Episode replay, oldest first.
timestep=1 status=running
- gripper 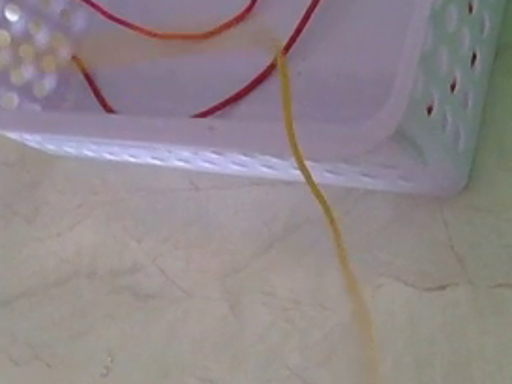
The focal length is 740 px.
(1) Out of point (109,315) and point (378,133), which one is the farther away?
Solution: Point (109,315)
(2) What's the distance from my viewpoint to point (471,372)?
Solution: 0.249 m
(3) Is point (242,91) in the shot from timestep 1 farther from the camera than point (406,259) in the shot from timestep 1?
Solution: Yep
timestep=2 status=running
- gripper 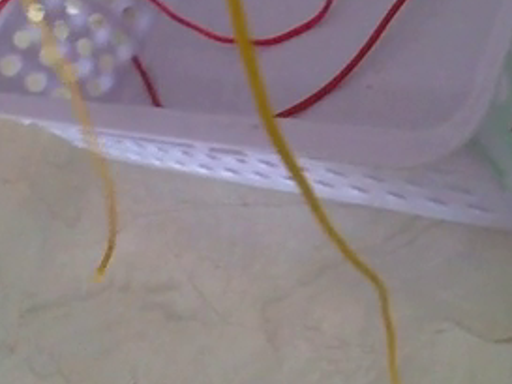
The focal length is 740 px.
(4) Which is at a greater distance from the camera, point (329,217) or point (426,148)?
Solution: Point (329,217)
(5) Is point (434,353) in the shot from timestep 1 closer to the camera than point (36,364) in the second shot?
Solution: Yep
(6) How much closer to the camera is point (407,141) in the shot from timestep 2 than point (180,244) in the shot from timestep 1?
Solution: 0.163 m
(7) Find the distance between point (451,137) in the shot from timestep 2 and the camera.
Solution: 0.166 m
